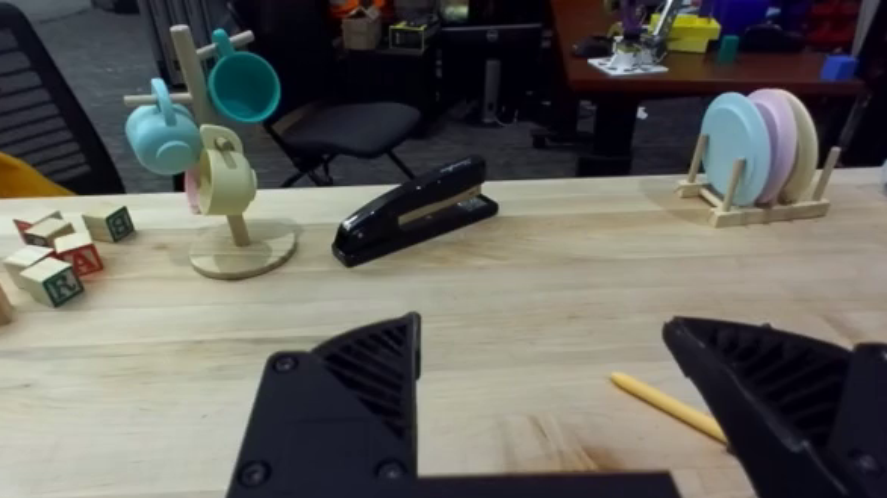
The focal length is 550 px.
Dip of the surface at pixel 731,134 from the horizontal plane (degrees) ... 83
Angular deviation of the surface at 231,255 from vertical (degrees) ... 89
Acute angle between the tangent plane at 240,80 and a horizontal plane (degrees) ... 89
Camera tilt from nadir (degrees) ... 57
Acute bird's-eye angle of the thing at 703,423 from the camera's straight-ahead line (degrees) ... 47
